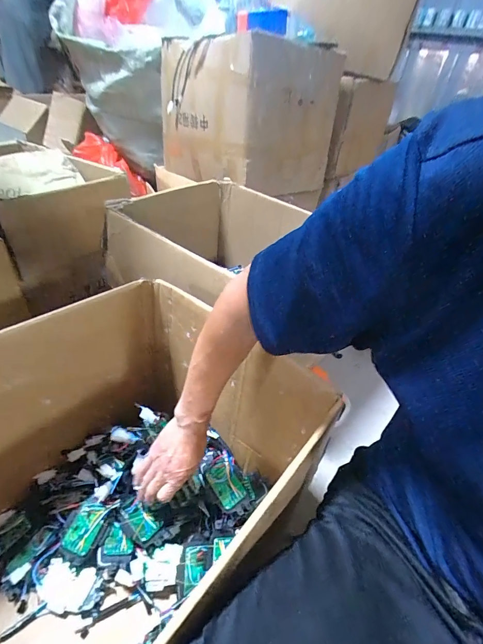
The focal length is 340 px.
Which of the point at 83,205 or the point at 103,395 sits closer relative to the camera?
the point at 103,395

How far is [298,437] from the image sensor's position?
1.853ft

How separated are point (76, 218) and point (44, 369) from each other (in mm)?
622

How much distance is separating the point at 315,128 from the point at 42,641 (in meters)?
1.527

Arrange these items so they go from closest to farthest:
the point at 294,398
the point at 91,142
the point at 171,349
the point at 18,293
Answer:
1. the point at 294,398
2. the point at 171,349
3. the point at 18,293
4. the point at 91,142

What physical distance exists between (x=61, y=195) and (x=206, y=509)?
86.6 centimetres

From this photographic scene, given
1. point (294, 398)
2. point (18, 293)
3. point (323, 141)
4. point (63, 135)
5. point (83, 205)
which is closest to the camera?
point (294, 398)

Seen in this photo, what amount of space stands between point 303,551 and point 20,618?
1.731ft

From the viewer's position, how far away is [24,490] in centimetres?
66.6

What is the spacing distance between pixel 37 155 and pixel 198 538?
131.7 cm

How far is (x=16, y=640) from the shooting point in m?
0.538

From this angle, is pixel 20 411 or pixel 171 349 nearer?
pixel 20 411

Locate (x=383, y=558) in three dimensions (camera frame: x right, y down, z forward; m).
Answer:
(0.148, 0.246, 0.354)

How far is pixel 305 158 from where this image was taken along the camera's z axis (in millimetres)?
1300

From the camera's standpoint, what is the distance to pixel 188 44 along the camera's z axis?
3.738ft

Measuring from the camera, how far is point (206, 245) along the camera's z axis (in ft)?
4.440

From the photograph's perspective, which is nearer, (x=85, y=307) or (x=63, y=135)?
(x=85, y=307)

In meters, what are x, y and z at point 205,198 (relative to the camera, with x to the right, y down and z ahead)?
(-0.124, -0.421, 1.166)

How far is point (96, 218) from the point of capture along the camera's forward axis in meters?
1.092

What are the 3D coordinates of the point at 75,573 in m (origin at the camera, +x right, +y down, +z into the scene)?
(-0.289, 0.437, 0.594)

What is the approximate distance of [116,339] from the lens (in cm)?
66.1

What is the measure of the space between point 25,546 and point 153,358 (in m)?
0.400

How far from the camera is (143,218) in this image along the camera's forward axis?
1050mm
